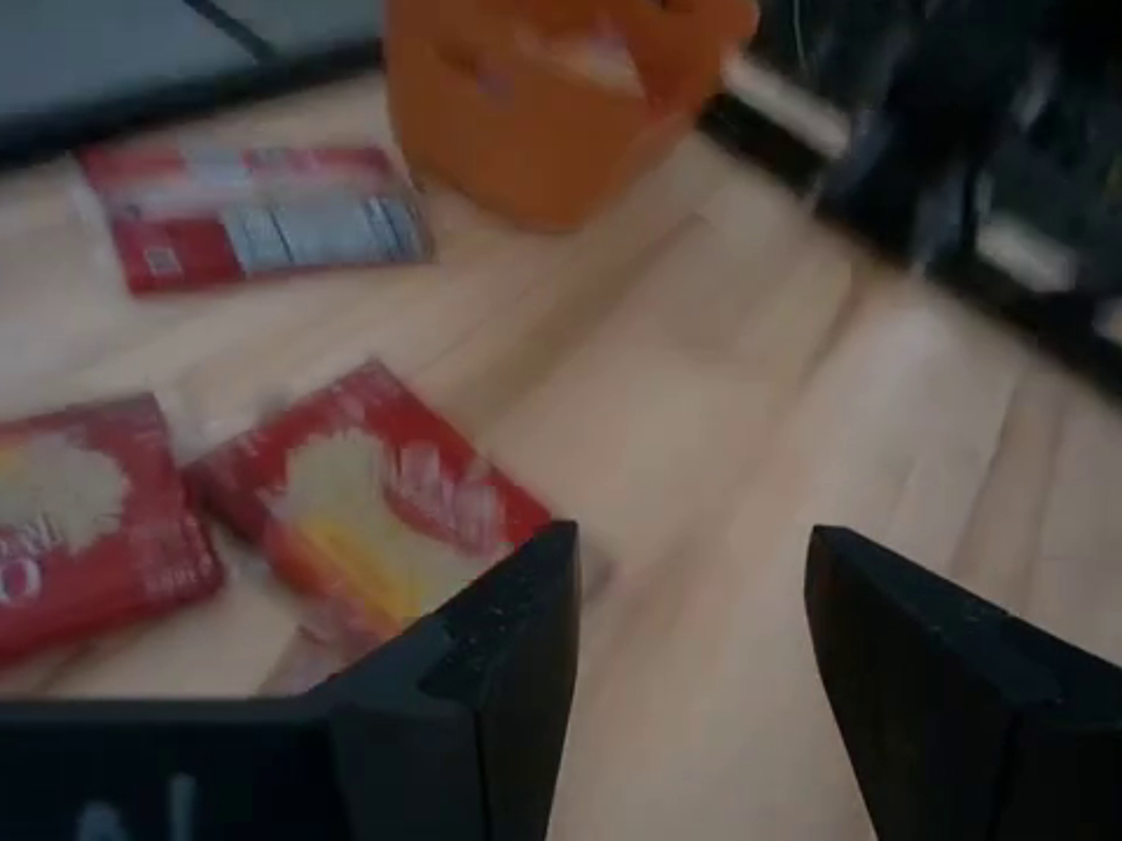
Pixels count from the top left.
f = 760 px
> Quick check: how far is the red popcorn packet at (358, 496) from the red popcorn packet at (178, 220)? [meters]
0.186 m
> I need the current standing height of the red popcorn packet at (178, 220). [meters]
0.016 m
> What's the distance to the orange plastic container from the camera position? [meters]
0.448 m
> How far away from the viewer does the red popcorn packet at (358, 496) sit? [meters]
0.334 m
